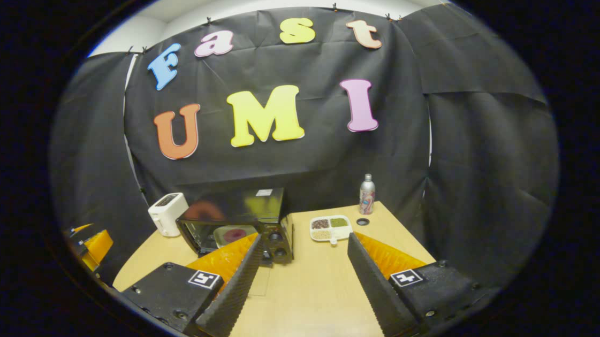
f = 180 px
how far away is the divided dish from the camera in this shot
59.5 cm

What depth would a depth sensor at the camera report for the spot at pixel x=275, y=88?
71.5 cm

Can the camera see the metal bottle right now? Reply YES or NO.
YES

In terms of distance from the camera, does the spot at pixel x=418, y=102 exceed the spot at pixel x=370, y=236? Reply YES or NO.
YES

